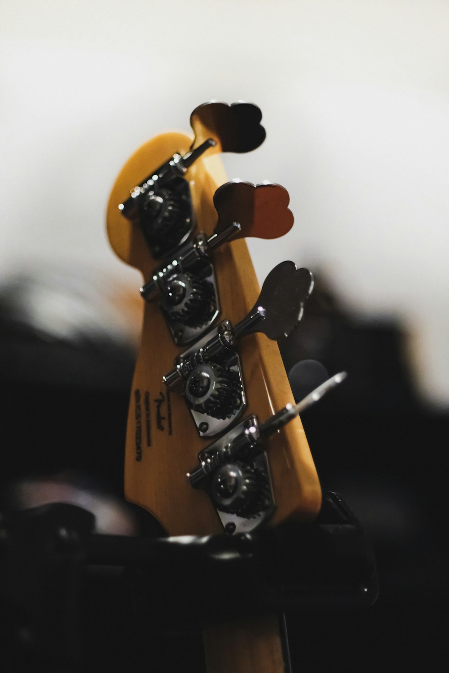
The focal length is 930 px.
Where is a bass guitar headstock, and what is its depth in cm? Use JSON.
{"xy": [209, 334], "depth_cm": 44.3}
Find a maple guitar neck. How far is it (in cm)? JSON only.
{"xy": [172, 415], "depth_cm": 45.3}
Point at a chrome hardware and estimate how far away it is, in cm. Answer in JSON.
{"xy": [225, 353], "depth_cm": 43.1}
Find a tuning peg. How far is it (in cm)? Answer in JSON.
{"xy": [244, 459], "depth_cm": 40.9}
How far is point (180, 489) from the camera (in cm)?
43.3
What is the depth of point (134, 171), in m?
0.508
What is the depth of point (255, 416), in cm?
41.0
